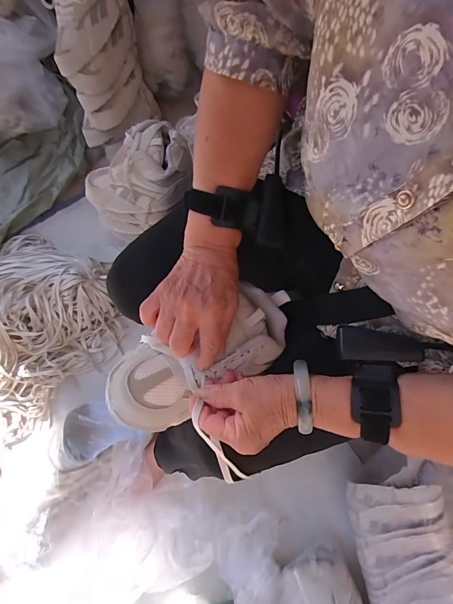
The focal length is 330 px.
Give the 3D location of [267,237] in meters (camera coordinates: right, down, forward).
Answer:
(0.042, -0.066, 0.335)

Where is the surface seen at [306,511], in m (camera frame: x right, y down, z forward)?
(0.174, 0.456, 0.711)

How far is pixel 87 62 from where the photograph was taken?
0.659 m

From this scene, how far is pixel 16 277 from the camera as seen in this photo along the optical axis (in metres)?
0.746

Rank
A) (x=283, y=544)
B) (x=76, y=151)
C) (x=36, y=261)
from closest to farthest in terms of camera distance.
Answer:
(x=283, y=544) < (x=36, y=261) < (x=76, y=151)

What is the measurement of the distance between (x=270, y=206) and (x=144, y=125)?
0.344 m

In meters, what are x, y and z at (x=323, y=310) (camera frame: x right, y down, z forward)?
(0.102, 0.009, 0.346)

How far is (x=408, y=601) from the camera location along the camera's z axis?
569mm

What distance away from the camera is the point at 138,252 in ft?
1.484

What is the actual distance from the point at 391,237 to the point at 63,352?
77.3cm

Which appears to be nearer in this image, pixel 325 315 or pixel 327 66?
pixel 327 66

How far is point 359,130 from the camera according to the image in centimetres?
19.7

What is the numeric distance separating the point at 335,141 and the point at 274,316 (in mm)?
221

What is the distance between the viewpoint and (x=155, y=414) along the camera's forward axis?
1.137 ft

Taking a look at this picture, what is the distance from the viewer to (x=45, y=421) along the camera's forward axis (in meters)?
0.777

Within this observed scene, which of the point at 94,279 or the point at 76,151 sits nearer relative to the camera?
the point at 94,279

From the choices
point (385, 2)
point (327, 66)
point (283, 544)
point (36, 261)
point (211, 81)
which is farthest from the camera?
point (36, 261)

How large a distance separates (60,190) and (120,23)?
399 millimetres

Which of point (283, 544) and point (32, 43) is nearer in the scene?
point (283, 544)

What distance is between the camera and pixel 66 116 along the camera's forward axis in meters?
0.915

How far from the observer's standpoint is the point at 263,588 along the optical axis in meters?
0.641

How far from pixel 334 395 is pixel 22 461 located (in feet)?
2.625

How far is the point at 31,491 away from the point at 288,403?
2.480 ft
